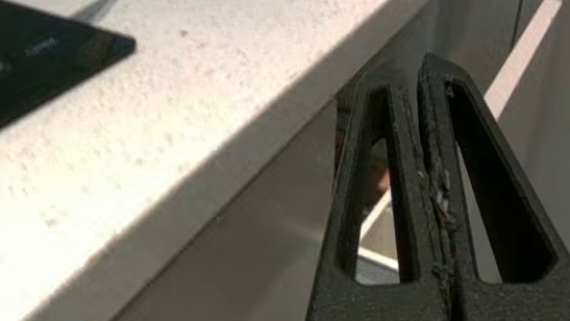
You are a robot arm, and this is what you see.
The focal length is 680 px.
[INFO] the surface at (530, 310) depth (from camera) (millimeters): 79
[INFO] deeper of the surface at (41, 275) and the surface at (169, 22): surface at (169, 22)
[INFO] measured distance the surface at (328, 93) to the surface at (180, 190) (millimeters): 158
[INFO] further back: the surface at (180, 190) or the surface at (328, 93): surface at (328, 93)
